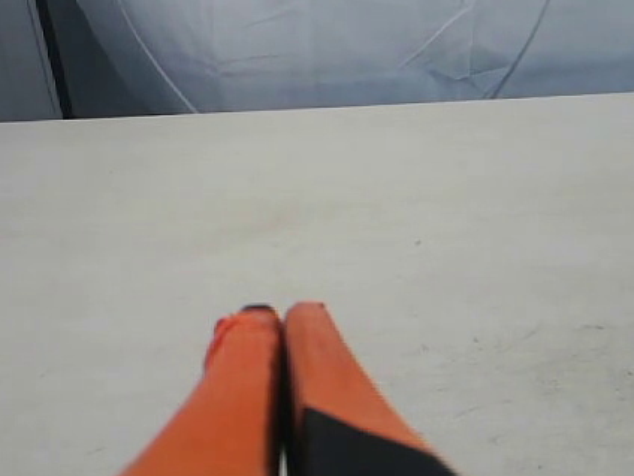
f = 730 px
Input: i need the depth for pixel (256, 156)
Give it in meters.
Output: ~0.59m.
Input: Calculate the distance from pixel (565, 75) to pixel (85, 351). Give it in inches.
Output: ~21in.
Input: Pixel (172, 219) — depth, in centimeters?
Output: ~51cm.
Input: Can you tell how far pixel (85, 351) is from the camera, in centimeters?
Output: ~40cm.
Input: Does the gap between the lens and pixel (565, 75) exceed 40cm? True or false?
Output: True.
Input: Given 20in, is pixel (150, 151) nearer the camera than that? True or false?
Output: False.
